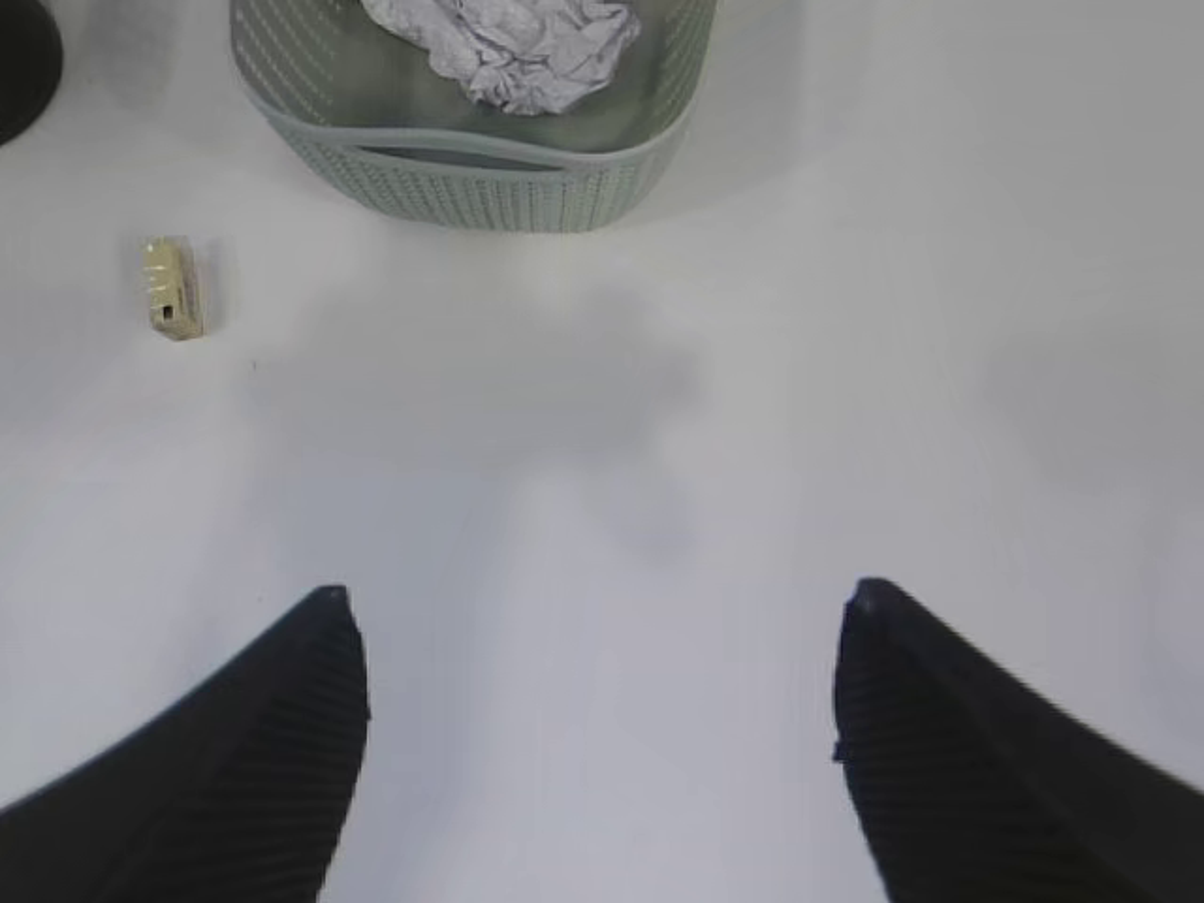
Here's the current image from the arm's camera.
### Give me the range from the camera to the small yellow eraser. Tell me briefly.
The small yellow eraser has a depth from the camera of 0.337 m.

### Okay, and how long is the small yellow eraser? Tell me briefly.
The span of the small yellow eraser along its longest direction is 0.037 m.

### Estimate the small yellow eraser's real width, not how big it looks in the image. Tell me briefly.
The physical width of the small yellow eraser comes out to 0.017 m.

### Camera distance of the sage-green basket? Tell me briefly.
The distance between the lens and the sage-green basket is 0.287 m.

